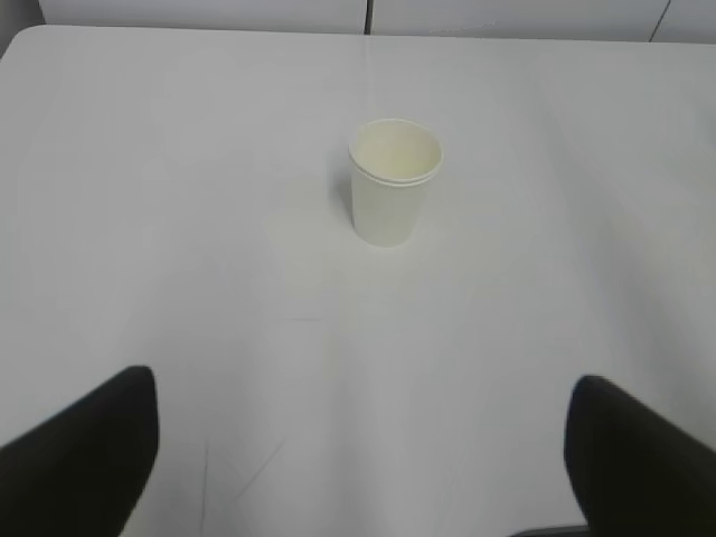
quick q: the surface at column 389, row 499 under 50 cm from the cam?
Yes.
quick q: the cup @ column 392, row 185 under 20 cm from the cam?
No.
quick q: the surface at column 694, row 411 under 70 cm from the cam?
Yes.
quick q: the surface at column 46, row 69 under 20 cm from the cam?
No.
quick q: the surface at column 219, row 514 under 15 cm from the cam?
No.
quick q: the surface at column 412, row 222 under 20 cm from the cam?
No.
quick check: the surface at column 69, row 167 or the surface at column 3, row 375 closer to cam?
surface at column 3, row 375
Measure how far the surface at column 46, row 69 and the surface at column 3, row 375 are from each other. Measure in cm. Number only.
35.6
